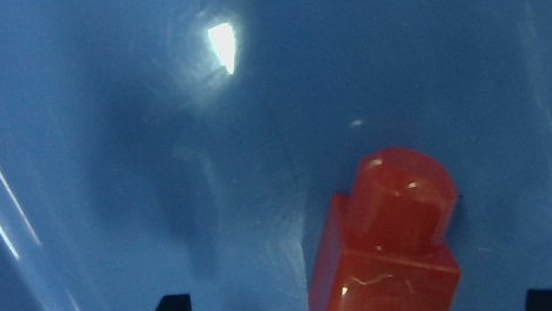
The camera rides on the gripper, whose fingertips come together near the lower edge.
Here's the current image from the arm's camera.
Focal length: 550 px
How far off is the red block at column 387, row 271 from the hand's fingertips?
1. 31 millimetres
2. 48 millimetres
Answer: 1
